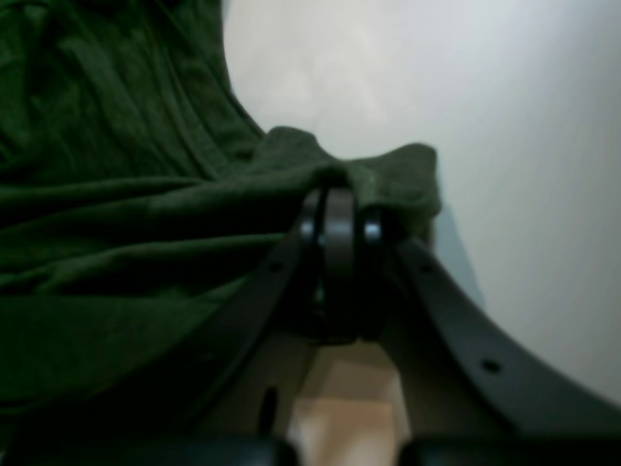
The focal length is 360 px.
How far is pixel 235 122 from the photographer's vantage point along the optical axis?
0.517 ft

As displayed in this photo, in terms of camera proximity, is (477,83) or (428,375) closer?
(428,375)

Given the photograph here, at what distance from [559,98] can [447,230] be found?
0.065m

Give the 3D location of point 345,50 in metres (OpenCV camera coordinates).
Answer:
(0.016, -0.079, 0.154)

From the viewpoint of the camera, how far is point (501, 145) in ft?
0.429

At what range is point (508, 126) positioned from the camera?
0.426 ft

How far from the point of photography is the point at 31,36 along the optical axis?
184mm

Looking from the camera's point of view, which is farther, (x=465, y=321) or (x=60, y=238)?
(x=60, y=238)

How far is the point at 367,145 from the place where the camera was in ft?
0.490

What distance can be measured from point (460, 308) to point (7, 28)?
0.798 feet

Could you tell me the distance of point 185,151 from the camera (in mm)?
160

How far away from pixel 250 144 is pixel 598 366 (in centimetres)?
16.1

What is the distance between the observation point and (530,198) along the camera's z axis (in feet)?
0.415

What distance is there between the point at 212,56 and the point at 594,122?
16.0 centimetres

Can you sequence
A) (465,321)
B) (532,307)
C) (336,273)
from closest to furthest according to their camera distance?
1. (465,321)
2. (336,273)
3. (532,307)

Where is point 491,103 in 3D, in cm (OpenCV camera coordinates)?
(7.2, -5.1, 13.2)

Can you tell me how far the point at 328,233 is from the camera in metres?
0.089

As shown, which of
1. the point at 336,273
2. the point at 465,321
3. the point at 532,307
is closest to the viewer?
the point at 465,321

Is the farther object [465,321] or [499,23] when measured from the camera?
[499,23]

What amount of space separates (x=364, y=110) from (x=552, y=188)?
81 millimetres

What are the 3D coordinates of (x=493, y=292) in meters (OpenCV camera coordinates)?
(0.071, 0.023, 0.130)

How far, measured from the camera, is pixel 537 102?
0.415 ft

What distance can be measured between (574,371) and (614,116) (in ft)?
0.311
